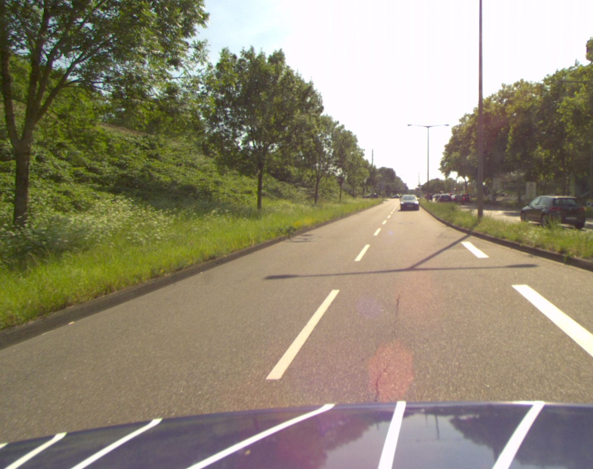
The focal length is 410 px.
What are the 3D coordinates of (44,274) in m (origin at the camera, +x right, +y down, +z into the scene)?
(-4.16, 0.63, 8.59)

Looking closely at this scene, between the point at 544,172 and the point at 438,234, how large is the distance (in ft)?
121

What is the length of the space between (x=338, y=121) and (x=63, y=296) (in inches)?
1371

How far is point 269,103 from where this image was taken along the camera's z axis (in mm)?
23510

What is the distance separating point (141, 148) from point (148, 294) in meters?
22.7

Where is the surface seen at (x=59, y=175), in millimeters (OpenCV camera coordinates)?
(-8253, -2265, 17602)

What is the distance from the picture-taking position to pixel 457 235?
14.3 meters

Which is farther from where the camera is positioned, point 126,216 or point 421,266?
point 126,216

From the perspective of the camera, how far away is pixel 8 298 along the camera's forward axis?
6542 mm

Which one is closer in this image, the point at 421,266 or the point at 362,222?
the point at 421,266

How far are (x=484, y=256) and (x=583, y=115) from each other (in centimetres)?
1711

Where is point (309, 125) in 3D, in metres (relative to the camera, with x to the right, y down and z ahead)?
(0.92, -5.93, 22.35)

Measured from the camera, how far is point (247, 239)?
12.6 meters

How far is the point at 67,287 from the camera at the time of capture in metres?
7.12

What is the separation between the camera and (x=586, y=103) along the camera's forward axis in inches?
846

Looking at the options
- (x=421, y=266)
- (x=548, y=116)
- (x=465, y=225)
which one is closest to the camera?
(x=421, y=266)

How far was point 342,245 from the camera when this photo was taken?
1329cm

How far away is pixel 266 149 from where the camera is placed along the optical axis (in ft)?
81.7

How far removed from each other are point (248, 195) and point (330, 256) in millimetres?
21018

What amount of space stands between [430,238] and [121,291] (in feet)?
32.0

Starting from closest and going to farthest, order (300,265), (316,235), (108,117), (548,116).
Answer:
1. (300,265)
2. (108,117)
3. (316,235)
4. (548,116)

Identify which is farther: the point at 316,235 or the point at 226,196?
the point at 226,196

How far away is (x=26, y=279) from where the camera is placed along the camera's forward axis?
7863mm
